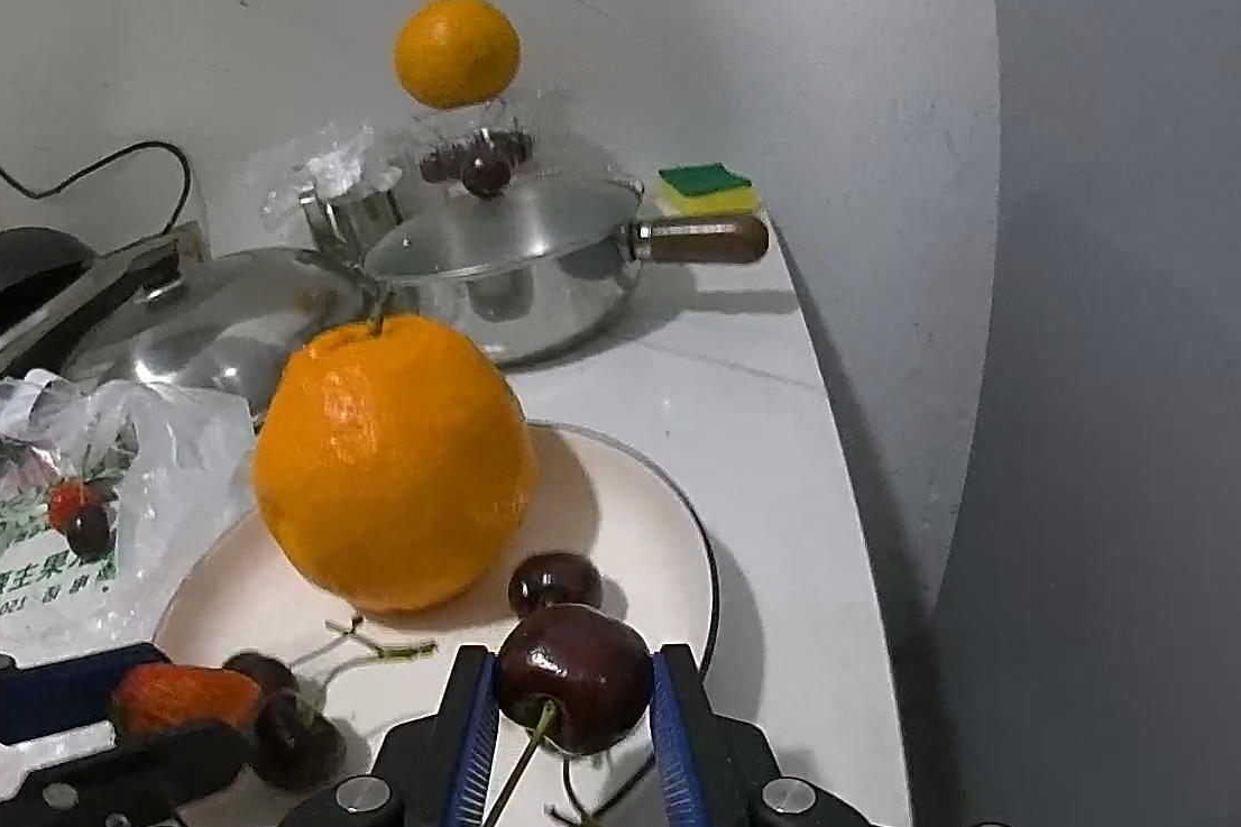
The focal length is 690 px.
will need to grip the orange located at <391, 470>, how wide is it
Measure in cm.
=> About 8.4 cm.
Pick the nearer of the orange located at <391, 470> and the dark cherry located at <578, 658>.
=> The dark cherry.
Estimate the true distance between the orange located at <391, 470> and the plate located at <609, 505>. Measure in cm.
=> About 8.5 cm.
